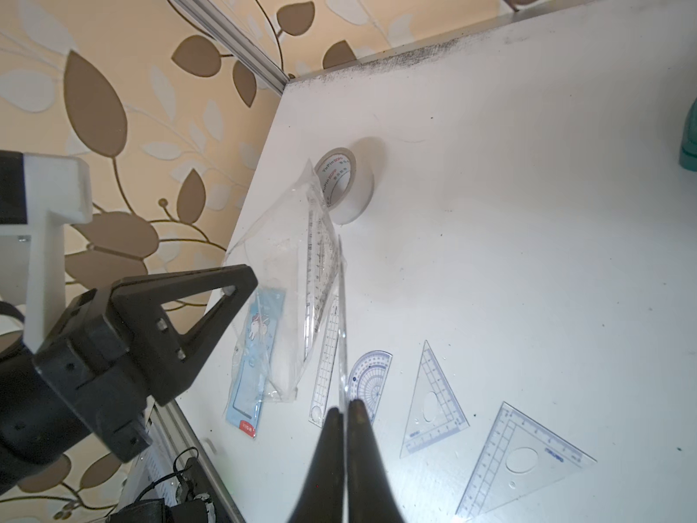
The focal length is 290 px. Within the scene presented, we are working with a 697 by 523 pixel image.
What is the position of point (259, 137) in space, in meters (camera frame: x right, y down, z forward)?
(-0.228, -0.295, 0.732)

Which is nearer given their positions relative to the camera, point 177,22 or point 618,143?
point 618,143

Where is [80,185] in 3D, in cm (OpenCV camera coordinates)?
(-15.3, -4.1, 16.1)

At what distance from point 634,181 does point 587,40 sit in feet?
0.509

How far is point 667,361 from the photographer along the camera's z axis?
0.219m

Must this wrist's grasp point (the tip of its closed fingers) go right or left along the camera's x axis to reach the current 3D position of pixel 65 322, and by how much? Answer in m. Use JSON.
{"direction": "left", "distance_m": 0.149}

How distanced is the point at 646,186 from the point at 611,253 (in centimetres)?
5.7

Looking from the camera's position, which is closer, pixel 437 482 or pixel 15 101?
pixel 437 482

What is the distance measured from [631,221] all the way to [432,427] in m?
0.246

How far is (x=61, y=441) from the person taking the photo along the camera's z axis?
0.518ft

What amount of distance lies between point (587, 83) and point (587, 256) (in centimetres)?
16.5

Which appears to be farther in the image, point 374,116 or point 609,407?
point 374,116

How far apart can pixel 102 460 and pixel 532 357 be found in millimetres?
864

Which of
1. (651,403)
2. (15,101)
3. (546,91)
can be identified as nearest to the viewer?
(651,403)

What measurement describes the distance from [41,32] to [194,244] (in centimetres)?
39.6

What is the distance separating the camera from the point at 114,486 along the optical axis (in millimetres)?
665

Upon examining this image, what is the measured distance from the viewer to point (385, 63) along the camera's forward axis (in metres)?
0.479

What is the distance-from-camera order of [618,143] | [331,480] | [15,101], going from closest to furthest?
1. [331,480]
2. [618,143]
3. [15,101]

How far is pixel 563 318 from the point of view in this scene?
10.28 inches

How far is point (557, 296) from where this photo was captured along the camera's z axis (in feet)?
0.877

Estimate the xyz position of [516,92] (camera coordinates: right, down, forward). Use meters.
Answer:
(0.189, -0.179, 0.333)

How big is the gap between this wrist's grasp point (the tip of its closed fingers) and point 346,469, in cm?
2.1

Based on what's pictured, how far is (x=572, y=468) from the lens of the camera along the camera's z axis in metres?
0.237

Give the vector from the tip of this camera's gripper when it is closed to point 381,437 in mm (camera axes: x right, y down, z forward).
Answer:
(39, 136, 238)

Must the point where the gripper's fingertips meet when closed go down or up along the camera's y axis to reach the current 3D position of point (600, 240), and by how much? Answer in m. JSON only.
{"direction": "up", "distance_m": 0.066}

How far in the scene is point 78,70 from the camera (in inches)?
18.70

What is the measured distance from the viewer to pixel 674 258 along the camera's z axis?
22.9 centimetres
